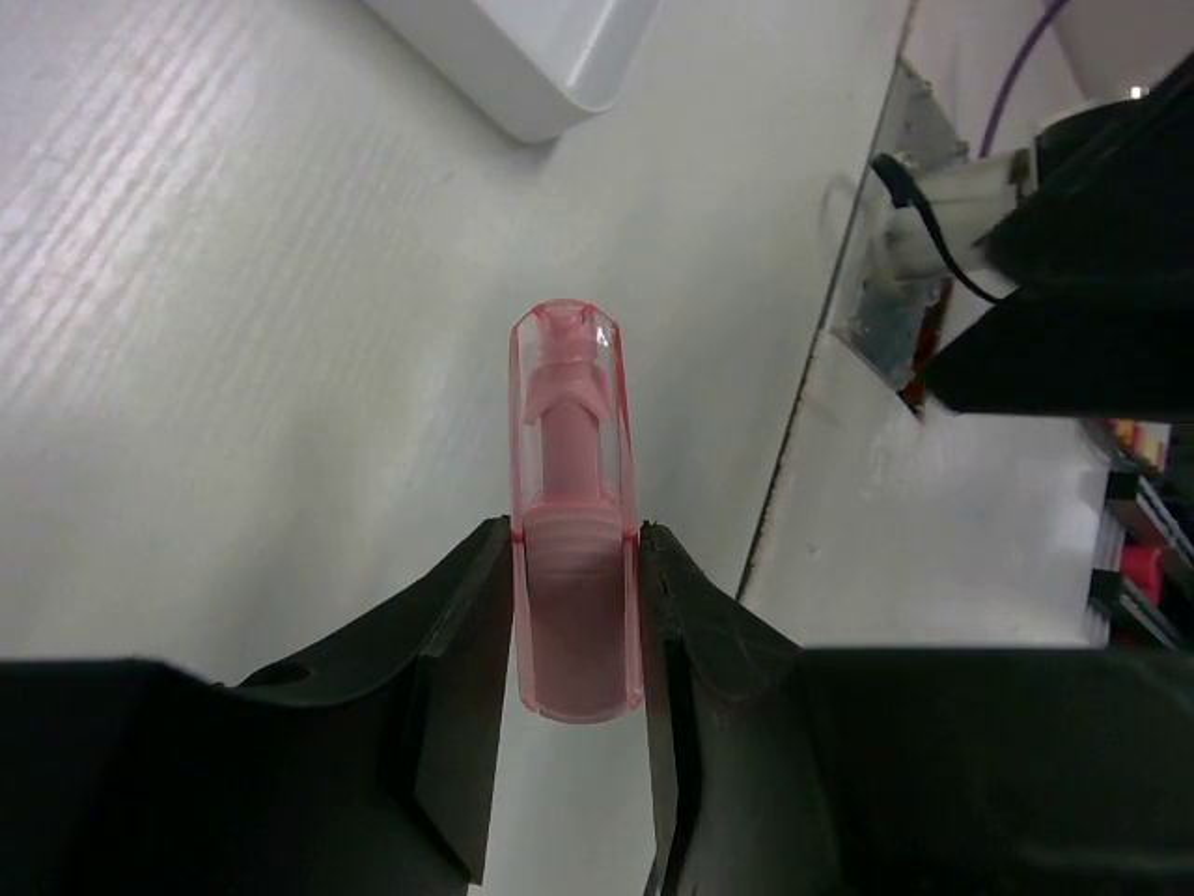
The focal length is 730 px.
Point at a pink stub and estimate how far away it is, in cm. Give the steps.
Location: (573, 518)
Edges: (568, 301), (579, 720)
Apparent size = sqrt((579 - 568)^2 + (720 - 301)^2) = 419 px
Actual size: about 8.2 cm
Depth = focal length * actual size / apparent size = 730 * 8.2 / 419 = 14.3 cm
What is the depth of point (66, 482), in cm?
20.4
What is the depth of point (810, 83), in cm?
42.1
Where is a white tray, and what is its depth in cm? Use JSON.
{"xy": [549, 38], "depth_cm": 30.2}
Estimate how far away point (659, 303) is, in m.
0.348
